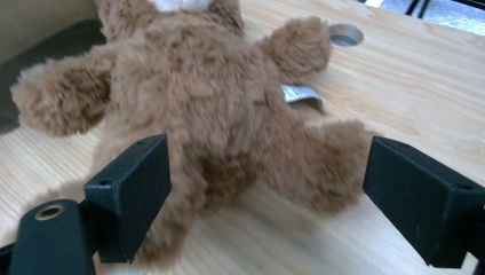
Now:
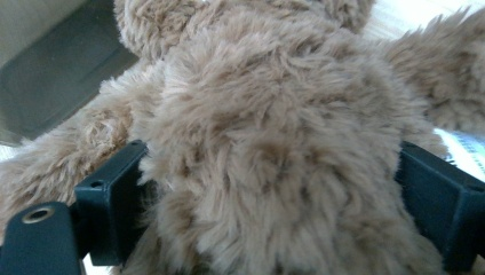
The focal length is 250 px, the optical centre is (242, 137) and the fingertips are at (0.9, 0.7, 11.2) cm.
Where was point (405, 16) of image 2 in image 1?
[262, 31]
